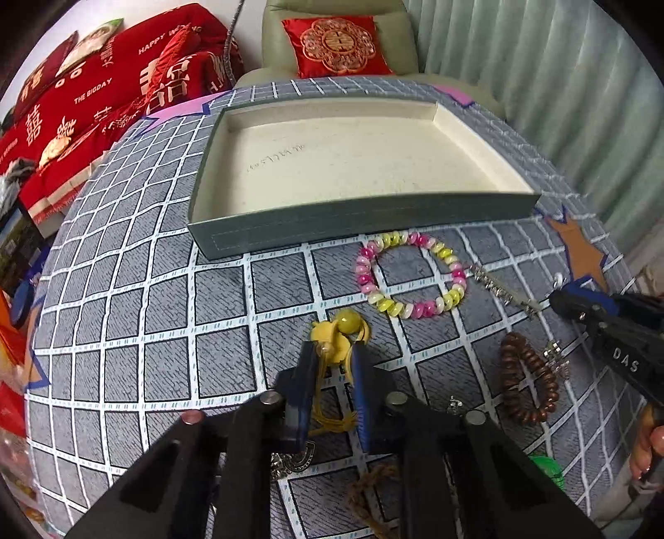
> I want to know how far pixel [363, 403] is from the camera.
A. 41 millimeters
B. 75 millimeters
B.
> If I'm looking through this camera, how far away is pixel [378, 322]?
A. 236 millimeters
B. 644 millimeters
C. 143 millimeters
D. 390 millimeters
C.
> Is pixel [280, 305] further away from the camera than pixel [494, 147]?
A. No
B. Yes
A.
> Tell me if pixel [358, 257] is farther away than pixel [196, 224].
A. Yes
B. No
A.
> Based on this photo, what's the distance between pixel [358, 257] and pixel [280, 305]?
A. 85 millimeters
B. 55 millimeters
B.
